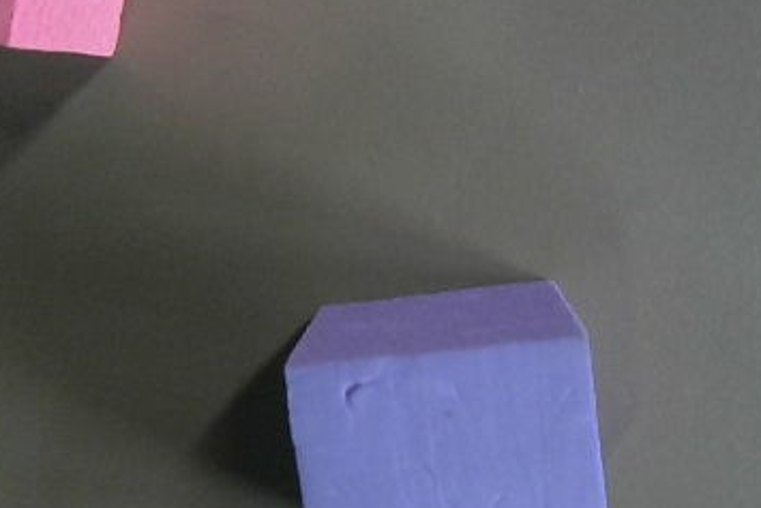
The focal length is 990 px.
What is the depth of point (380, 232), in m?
0.25
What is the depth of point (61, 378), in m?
0.26
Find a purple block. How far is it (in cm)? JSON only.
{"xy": [444, 429], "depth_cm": 19.3}
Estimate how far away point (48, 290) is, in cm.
25.5
